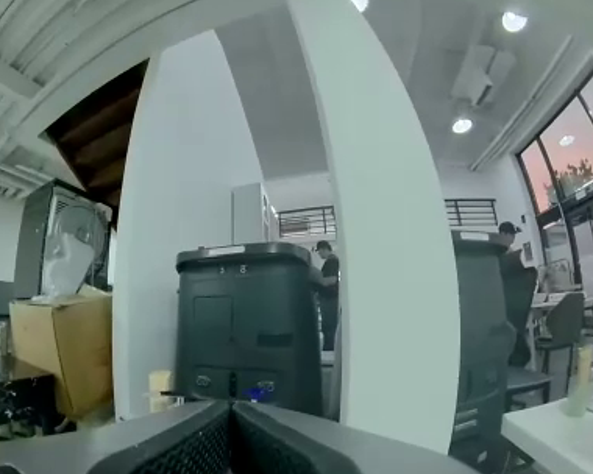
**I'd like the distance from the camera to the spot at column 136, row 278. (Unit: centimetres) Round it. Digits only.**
79

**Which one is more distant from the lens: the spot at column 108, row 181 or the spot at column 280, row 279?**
spot at column 108, row 181

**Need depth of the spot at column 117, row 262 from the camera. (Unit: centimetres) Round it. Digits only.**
77

